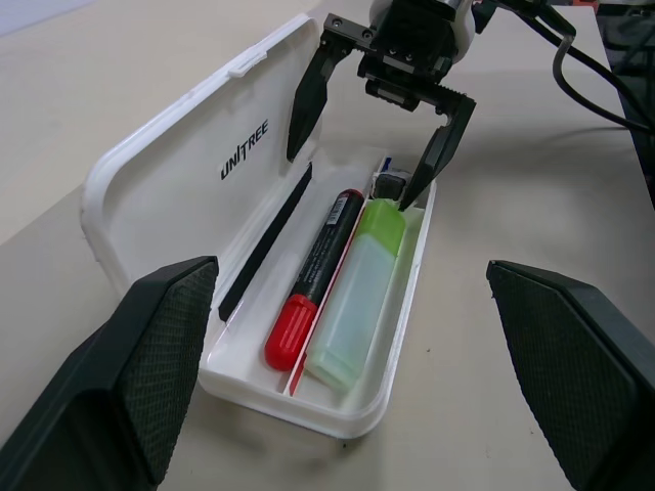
- width (the highlighter) (mm): 25
- the red marker width across (mm): 15
- farther one between the highlighter and the pencil case: highlighter
